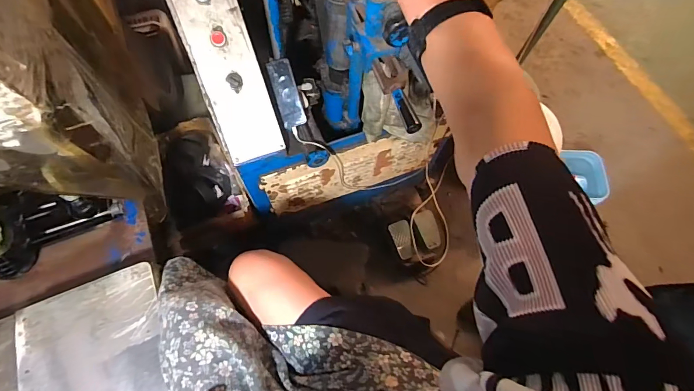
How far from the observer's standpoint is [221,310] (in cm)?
57.3

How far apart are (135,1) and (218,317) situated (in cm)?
147.6

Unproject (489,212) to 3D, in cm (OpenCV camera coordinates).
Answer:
(10.9, 1.3, 28.1)

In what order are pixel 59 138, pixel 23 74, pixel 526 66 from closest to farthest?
pixel 23 74 < pixel 59 138 < pixel 526 66

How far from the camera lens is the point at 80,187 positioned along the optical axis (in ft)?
2.446

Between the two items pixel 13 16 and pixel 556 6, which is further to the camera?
pixel 556 6

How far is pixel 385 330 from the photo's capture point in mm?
672

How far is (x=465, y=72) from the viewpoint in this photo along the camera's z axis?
0.335m

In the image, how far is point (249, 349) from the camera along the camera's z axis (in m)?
0.546

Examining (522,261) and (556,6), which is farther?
(556,6)

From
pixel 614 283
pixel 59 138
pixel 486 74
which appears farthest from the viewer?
pixel 59 138

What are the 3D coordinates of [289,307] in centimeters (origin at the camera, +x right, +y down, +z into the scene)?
(-9.4, 18.2, 60.1)

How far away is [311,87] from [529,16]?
1592mm

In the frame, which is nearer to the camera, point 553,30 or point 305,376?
point 305,376

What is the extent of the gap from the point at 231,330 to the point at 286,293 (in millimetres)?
102

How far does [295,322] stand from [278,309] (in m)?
0.037

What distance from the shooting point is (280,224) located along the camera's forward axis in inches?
60.34

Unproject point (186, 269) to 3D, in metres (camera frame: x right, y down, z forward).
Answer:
(-0.299, 0.137, 0.686)

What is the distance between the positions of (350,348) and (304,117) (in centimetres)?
58.1

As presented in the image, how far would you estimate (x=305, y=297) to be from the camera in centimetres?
61.3

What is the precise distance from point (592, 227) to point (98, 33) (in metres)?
0.907

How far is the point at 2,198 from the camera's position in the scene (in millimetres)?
715

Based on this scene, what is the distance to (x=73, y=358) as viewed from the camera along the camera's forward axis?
58.3 centimetres
